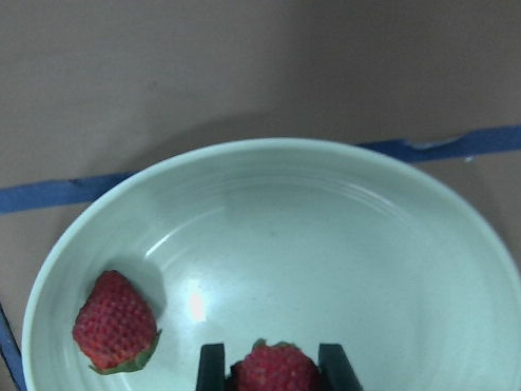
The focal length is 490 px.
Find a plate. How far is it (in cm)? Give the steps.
Pixel: (308, 242)
Edge pixels: (31, 290), (519, 278)
Size in pixels = sqrt((519 - 31)**2 + (290 - 278)**2) = 488 px
Actual size ~ 17.5 cm
Depth = focal length * actual size / size in pixels = 490 * 17.5 / 488 = 17.6 cm
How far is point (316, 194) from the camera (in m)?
0.175
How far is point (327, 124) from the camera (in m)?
0.176
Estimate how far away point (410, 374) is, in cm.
21.8
